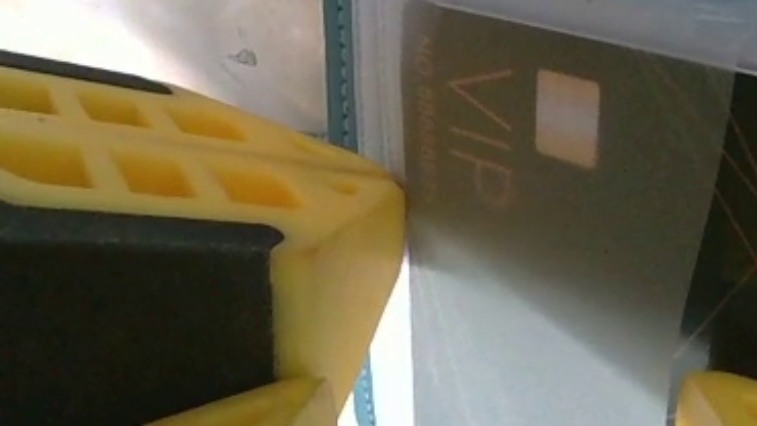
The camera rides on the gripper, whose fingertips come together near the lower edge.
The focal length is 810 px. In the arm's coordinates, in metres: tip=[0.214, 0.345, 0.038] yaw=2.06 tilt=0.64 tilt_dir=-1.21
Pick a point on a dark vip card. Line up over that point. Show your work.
Dark vip card: at (604, 189)
Going straight down, the gripper lands at: (597, 323)
Error right in the picture ≈ -0.001 m
Error up in the picture ≈ 0.020 m
Picture right, in the arm's axes = (cos(yaw), sin(yaw)) = (cos(2.06), sin(2.06)) = (-0.470, 0.883)
Picture up, in the arm's axes = (-sin(yaw), cos(yaw)) = (-0.883, -0.470)
Move = error right × picture right + error up × picture up = -0.001 × (-0.470, 0.883) + 0.020 × (-0.883, -0.470) = (-0.017, -0.010) m
Target = tip + move = (0.214, 0.345) + (-0.017, -0.010) = (0.197, 0.335) m
Length of the move = √((-0.017)² + (-0.010)²) = 0.01972 m
Lined up before moving (within 0.02 m)? 0.01972 < 0.02, so yes
